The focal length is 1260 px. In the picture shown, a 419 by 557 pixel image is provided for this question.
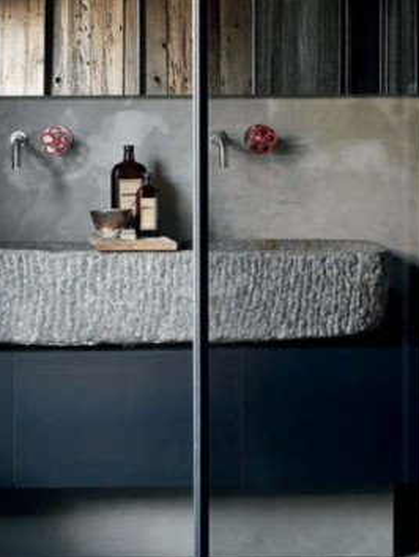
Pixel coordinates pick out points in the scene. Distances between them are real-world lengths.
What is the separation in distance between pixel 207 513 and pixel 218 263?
21.5 inches

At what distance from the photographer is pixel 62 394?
11.8 feet

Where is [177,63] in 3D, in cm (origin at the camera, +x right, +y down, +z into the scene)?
(-10, -68, 399)

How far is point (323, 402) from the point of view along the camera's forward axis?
2.80m

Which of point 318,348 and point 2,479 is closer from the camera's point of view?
point 318,348

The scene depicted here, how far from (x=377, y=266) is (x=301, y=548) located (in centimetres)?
64

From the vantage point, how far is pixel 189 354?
3.55m

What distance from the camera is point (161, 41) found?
400cm

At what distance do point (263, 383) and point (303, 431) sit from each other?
0.15m

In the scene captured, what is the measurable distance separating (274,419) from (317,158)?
585mm

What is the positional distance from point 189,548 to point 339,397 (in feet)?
3.58

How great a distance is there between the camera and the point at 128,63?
13.3ft

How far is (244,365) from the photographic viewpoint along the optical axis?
2.79 meters

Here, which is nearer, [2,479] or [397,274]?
[397,274]

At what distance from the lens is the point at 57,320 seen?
363cm

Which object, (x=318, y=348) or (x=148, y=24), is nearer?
(x=318, y=348)

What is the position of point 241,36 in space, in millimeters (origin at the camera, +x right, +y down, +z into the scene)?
(71, -534, 2790)

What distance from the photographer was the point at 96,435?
11.7 ft

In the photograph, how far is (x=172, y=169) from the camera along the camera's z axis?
4.11 m

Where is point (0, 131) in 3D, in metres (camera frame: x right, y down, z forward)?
(-0.69, -0.49, 4.20)

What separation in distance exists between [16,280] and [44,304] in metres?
0.11
